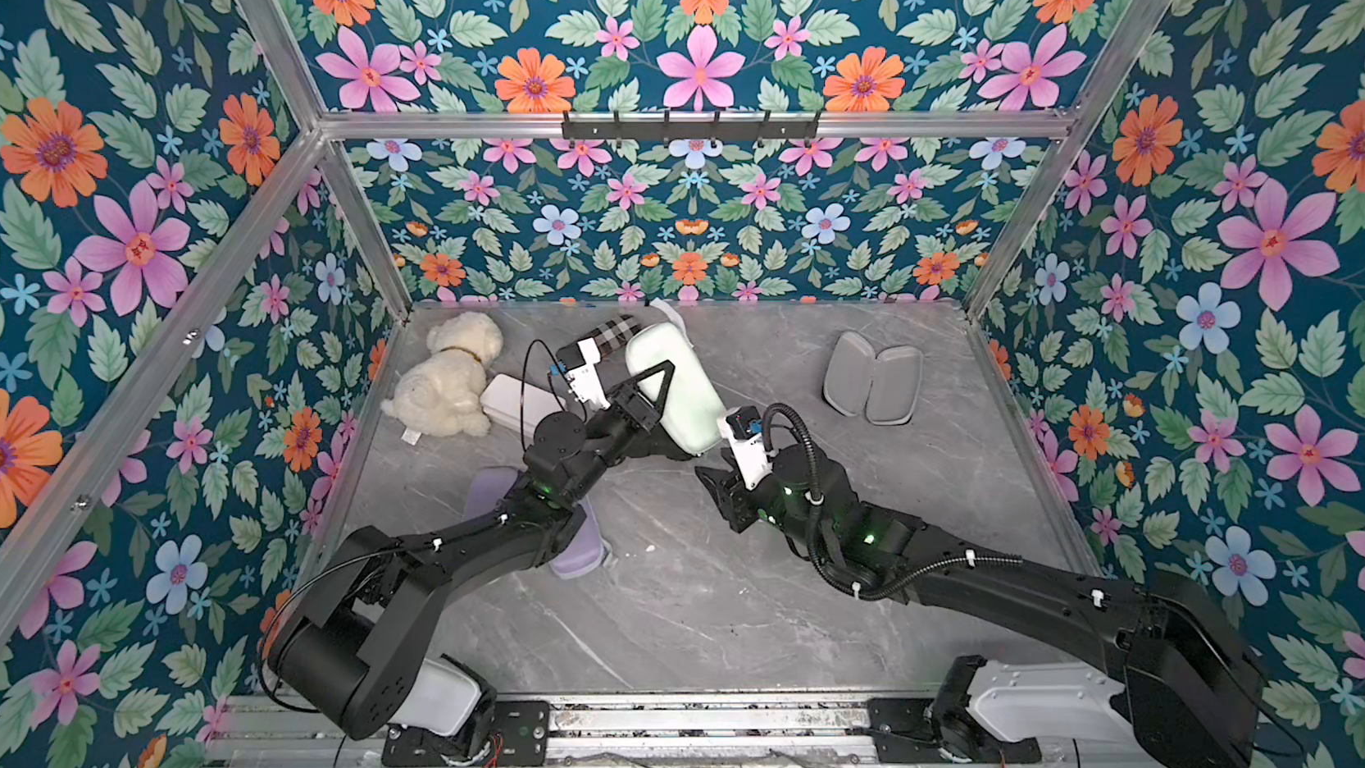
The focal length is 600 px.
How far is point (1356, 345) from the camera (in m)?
0.59
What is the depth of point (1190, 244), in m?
0.77
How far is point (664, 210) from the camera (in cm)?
109.7
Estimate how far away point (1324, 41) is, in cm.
61.3
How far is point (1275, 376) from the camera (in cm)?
67.2
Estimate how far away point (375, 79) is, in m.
0.91
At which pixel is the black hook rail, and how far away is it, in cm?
(667, 130), 94.8 cm
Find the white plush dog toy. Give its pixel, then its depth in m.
(438, 392), 0.981 m
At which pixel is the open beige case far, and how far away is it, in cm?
(883, 386), 109.8 cm
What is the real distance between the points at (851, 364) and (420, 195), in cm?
84.3
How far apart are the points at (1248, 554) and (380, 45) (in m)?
1.30
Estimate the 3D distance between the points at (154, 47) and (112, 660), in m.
0.67
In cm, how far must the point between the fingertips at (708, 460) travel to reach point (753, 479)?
10.4
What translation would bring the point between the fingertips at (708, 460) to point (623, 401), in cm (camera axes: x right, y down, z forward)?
-10.8, -8.5, -9.5
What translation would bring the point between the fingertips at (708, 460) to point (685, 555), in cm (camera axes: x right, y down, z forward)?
-2.6, 16.0, 10.8
